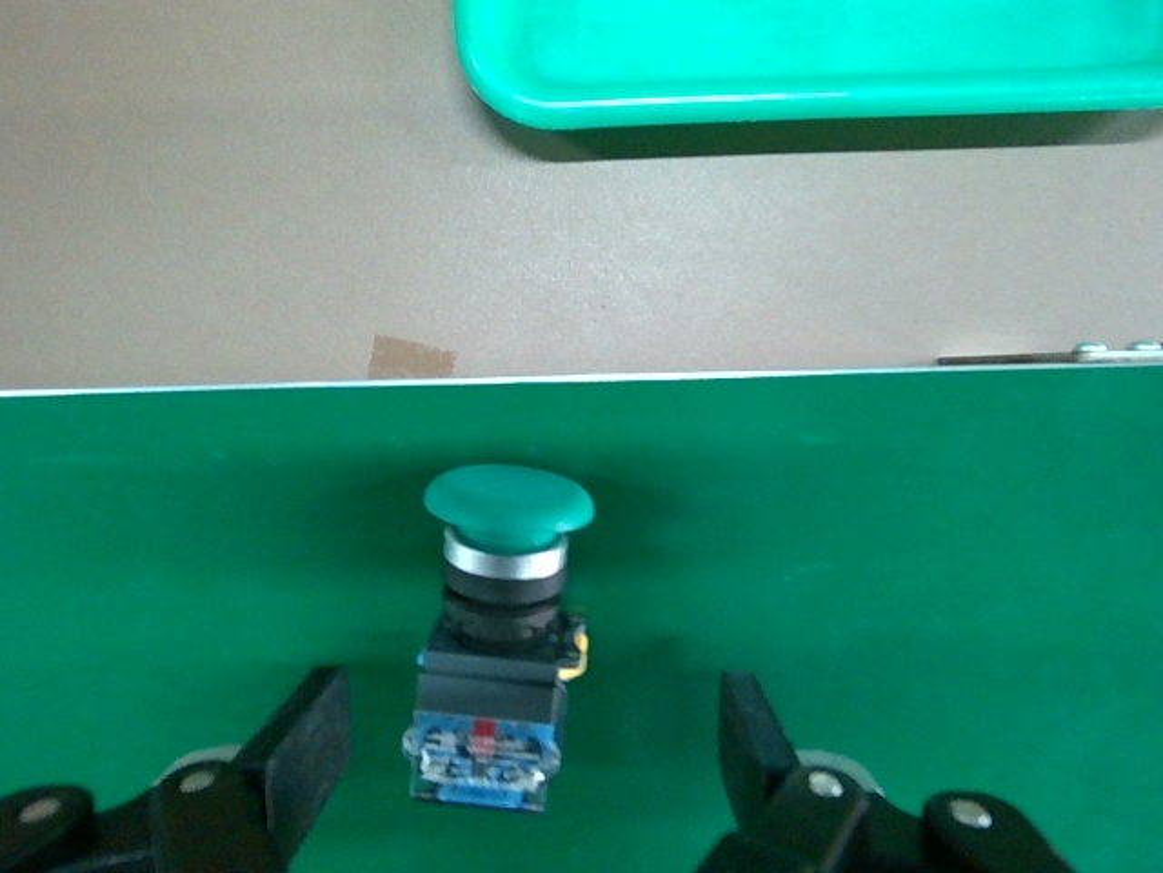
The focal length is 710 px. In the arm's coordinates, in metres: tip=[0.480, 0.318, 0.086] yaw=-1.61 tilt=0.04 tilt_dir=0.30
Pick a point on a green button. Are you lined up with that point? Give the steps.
Green button: at (500, 657)
Going straight down, the gripper lands at: (540, 695)
Error right in the picture ≈ -0.008 m
Error up in the picture ≈ 0.013 m
Picture right, in the arm's axes = (cos(yaw), sin(yaw)) = (cos(-1.61), sin(-1.61)) = (-0.039, -0.999)
Picture up, in the arm's axes = (-sin(yaw), cos(yaw)) = (0.999, -0.039)
Move = error right × picture right + error up × picture up = -0.008 × (-0.039, -0.999) + 0.013 × (0.999, -0.039) = (0.013, 0.007) m
Goal = tip + move = (0.480, 0.318) + (0.013, 0.007) = (0.493, 0.325) m
Length of the move = √(0.013² + 0.007²) = 0.015 m
Lined up (within 0.02 m)? 0.015 < 0.02, so yes
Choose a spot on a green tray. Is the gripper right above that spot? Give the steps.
Green tray: at (800, 55)
Going straight down, the gripper lands at: (540, 695)
Error right in the picture ≈ 0.084 m
Error up in the picture ≈ 0.182 m
Picture right, in the arm's axes = (cos(yaw), sin(yaw)) = (cos(-1.61), sin(-1.61)) = (-0.039, -0.999)
Picture up, in the arm's axes = (-sin(yaw), cos(yaw)) = (0.999, -0.039)
Move = error right × picture right + error up × picture up = 0.084 × (-0.039, -0.999) + 0.182 × (0.999, -0.039) = (0.179, -0.091) m
Goal = tip + move = (0.480, 0.318) + (0.179, -0.091) = (0.659, 0.227) m
Length of the move = √(0.179² + (-0.091)²) = 0.201 m
Lined up (within 0.02 m)? 0.201 ≥ 0.02, so no
